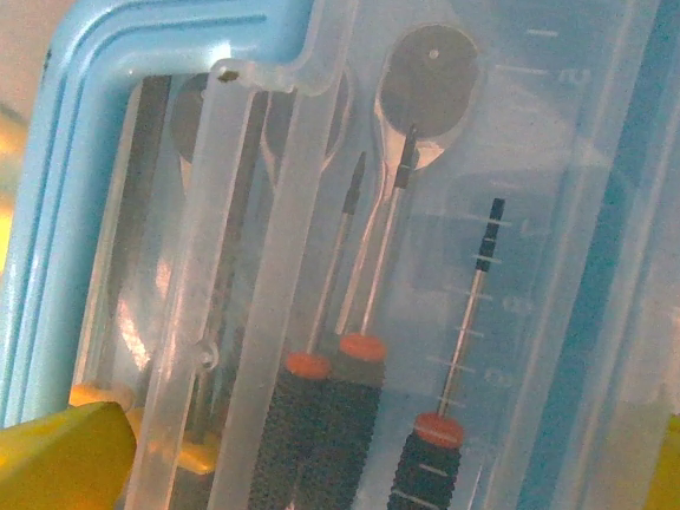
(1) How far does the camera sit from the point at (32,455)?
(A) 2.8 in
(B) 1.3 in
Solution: A
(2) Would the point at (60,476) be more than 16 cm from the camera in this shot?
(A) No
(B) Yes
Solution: A
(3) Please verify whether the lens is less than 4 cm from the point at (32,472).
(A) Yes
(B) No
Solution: B
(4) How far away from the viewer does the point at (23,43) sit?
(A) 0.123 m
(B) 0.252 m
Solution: B
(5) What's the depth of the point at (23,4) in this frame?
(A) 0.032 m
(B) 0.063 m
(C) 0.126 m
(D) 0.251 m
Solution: D
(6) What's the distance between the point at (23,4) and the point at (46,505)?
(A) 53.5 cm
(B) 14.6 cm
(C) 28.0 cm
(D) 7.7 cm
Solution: C
